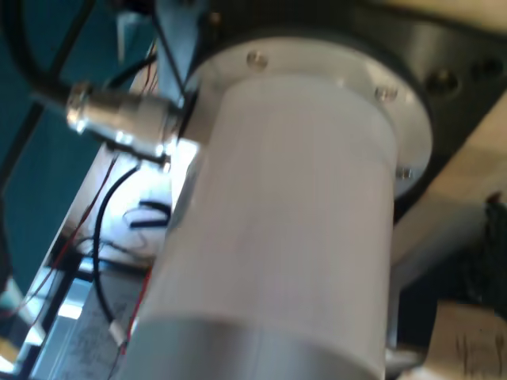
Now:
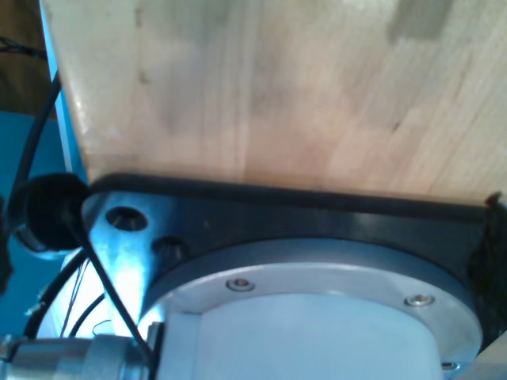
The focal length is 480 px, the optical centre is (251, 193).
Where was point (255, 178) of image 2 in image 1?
out of view
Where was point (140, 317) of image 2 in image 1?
[182, 81]
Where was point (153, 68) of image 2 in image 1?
out of view
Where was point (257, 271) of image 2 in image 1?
[270, 44]
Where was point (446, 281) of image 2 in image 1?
[408, 74]
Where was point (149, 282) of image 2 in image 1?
[194, 55]
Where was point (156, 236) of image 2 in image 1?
[202, 8]
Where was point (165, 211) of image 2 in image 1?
out of view
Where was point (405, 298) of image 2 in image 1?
[376, 90]
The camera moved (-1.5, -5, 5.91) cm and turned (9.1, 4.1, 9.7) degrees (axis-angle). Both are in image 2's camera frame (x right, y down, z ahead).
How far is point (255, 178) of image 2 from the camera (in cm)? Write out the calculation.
Same point in image 1: out of view, so can't triangulate
Depth by eye ≈ 13.2 cm
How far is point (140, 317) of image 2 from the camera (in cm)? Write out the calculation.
Same point in image 1: (182, 81)
Lens distortion: small
With the camera's turn undone = (182, 81) rotated by (-9.1, -4.1, -9.7) degrees = (137, 174)
Disparity in y = 174 − 317 = -143 px
Pixels from centre = 174 − 193 = -19 px
Depth = (focal length × move down − pixels from centre × move ahead) ÷ disparity = (480 × (-5) − (-19) × 5.91) ÷ (-143) = (-2400 − (-112.29)) ÷ (-143) = -2287.71 ÷ (-143) = 16.0 cm
